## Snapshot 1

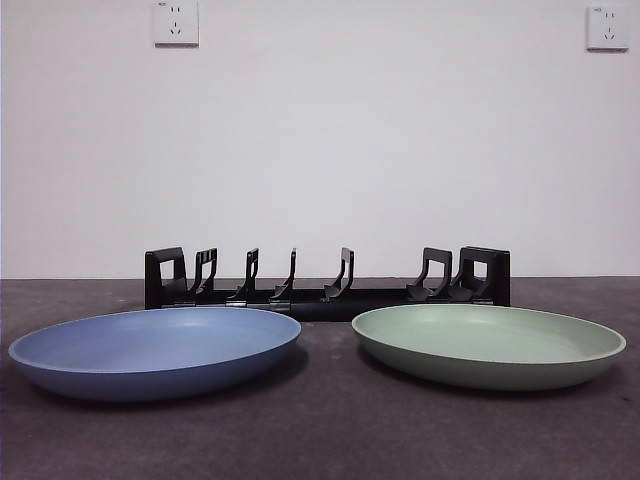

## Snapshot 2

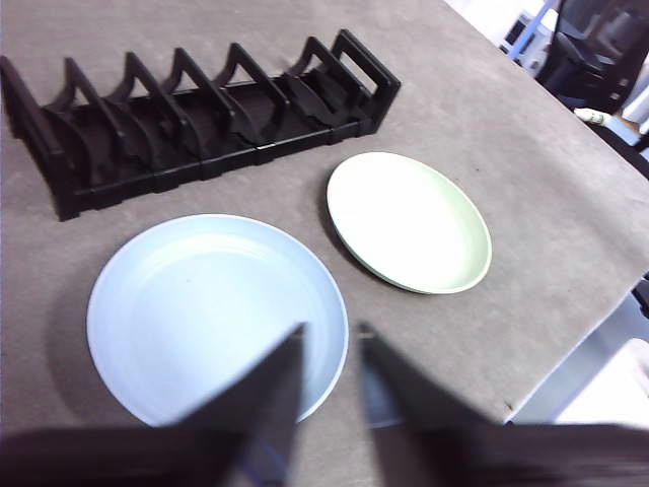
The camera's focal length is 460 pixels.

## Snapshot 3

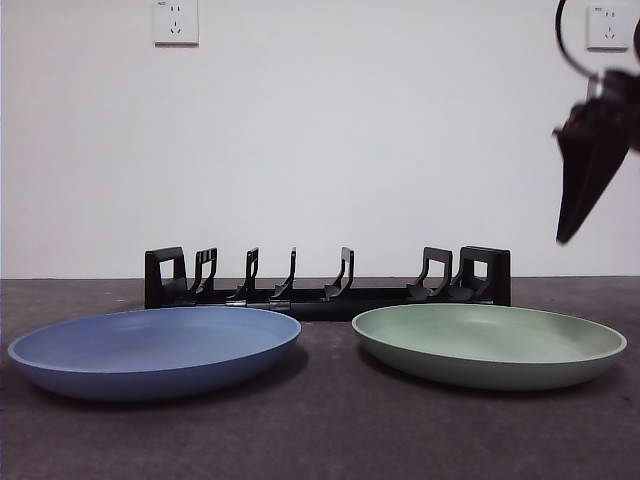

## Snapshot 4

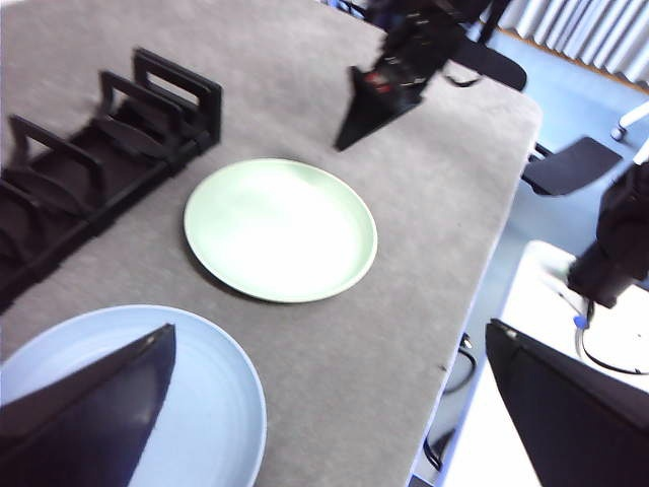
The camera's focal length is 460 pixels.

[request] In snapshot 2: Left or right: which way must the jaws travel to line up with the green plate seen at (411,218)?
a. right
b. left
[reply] a.
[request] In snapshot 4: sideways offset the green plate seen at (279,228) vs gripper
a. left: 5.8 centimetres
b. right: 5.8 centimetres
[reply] a.
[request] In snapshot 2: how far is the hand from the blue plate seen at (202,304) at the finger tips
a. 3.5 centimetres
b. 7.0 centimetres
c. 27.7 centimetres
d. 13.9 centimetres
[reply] c.
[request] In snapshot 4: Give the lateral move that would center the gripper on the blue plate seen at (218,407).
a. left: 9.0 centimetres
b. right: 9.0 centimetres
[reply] a.
